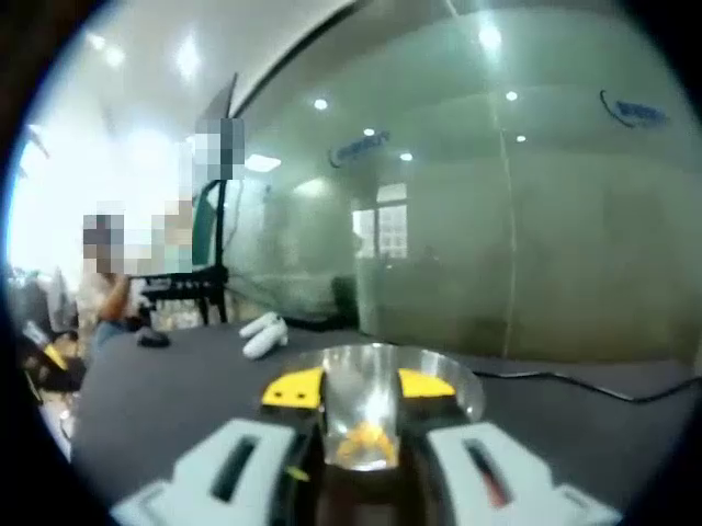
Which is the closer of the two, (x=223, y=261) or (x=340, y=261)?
(x=340, y=261)

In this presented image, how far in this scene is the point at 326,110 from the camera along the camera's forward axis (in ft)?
2.357

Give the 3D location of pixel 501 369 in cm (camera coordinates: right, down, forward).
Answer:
(25.2, 19.0, 32.8)

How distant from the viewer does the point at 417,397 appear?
8.0cm

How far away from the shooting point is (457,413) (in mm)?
64

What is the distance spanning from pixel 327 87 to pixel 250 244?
2.917 ft

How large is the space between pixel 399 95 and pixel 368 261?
491 millimetres

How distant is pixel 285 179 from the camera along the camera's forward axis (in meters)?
0.900

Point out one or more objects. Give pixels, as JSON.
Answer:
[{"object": "yellow-orange candy", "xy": [365, 443]}, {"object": "stainless steel bowl", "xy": [454, 384]}]

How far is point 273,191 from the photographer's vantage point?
3.183 ft

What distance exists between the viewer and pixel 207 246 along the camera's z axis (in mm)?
738

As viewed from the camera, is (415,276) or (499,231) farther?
(415,276)

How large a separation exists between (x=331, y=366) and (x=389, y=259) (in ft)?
1.268

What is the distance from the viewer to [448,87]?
420 millimetres

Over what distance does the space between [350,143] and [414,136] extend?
0.747 ft

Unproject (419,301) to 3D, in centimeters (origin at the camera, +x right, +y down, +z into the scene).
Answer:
(13.7, 8.9, 53.2)

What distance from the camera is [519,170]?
1.142ft

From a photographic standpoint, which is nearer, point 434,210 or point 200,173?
point 434,210
